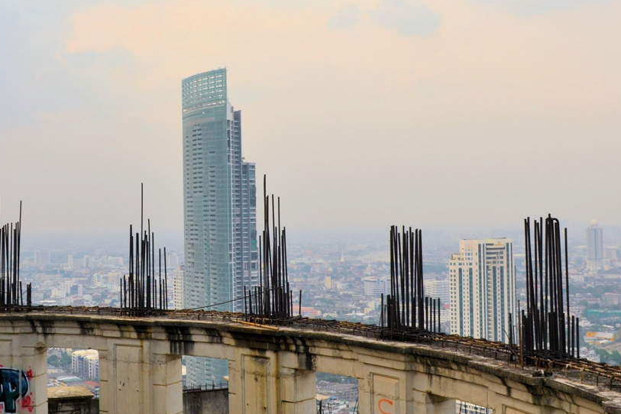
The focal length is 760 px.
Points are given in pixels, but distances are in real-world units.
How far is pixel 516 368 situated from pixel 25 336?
1464cm

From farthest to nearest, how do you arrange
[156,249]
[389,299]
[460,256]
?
[460,256] → [156,249] → [389,299]

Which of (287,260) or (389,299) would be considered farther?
(287,260)

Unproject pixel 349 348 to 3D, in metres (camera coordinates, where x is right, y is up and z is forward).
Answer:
(0.84, -3.22, 17.59)

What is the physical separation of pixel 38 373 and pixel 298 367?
8.72 meters

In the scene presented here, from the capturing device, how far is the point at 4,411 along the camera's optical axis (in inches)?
869

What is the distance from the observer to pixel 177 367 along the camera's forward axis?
2119 cm

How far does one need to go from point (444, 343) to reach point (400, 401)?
1.54m

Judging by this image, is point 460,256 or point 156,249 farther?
point 460,256

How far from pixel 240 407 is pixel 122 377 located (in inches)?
152

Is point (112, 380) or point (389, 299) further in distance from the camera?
point (112, 380)

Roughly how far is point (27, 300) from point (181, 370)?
5.97m

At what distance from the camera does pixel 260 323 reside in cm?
2036

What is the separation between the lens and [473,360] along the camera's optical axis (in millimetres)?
14681

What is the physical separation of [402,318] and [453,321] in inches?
1008

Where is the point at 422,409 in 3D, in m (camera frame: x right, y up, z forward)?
(2.28, -4.20, 16.33)

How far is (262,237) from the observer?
2123 cm

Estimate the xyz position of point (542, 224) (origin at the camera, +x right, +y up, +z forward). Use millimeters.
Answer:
(4163, -322, 14434)

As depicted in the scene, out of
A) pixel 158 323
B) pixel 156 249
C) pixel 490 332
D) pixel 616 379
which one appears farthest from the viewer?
pixel 490 332

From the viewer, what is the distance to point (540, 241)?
14.5 metres

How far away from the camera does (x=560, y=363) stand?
14.0 meters

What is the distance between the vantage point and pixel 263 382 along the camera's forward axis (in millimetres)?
19457

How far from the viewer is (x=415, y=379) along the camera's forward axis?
16339 mm
